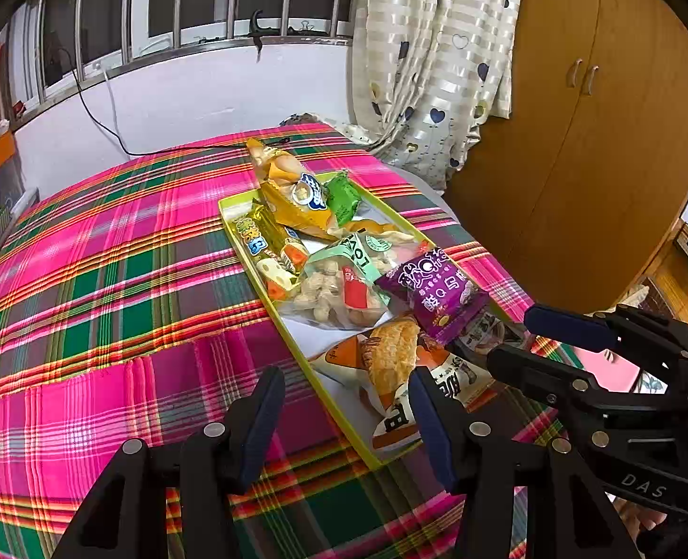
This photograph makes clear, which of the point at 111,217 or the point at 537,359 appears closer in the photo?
the point at 537,359

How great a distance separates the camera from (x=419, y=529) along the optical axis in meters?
0.12

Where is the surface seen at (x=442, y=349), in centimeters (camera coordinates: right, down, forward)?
(5.9, 4.2, 16.4)

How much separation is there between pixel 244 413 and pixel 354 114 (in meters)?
0.90

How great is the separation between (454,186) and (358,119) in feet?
1.60

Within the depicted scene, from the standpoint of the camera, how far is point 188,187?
0.36 meters

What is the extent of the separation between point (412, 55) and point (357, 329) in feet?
2.58

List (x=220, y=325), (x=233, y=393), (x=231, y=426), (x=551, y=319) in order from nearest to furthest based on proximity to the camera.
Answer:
(x=231, y=426) < (x=551, y=319) < (x=233, y=393) < (x=220, y=325)

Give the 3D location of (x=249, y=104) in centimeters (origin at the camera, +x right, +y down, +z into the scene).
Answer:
(-25.5, -48.2, 66.1)

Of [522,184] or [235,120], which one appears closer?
[235,120]

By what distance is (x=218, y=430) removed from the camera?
0.07 metres

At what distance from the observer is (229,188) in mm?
363

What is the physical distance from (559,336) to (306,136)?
0.55 metres

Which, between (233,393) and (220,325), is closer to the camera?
(233,393)

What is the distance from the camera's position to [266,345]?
0.21 metres

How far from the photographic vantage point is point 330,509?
13.3cm

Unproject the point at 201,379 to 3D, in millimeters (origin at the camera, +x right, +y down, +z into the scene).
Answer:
(-103, 71, 182)

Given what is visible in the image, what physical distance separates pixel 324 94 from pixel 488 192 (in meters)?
0.64

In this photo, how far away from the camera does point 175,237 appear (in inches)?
11.24

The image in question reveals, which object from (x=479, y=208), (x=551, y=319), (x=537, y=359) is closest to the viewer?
(x=537, y=359)

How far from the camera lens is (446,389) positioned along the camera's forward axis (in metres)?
0.14

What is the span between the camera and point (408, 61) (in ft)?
2.04

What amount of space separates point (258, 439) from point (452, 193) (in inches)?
45.89
